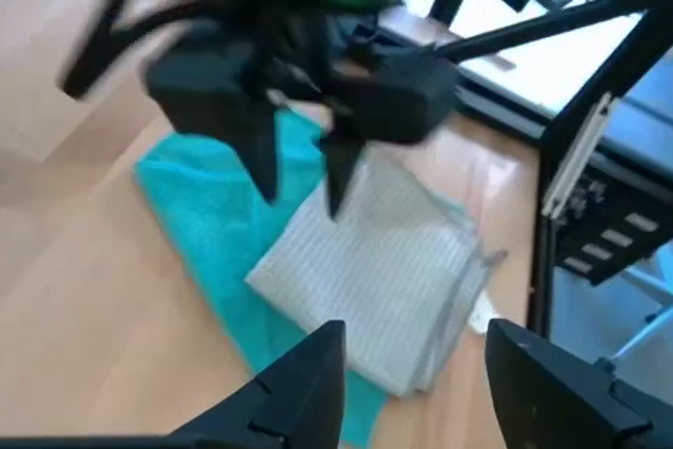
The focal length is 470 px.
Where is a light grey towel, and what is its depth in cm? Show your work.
Pixel: (387, 268)
Opposite edges: (299, 207), (460, 330)
Size in the image = sqrt((460 - 299)^2 + (330 - 207)^2) = 203 px
Physical size ≈ 19.4 cm
Depth = focal length * physical size / size in the image = 470 * 19.4 / 203 = 44.9 cm
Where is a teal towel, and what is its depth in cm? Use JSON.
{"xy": [223, 225], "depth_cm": 42.3}
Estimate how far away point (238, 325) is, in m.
0.38
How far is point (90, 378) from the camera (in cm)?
33.2
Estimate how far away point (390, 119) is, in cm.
23.5
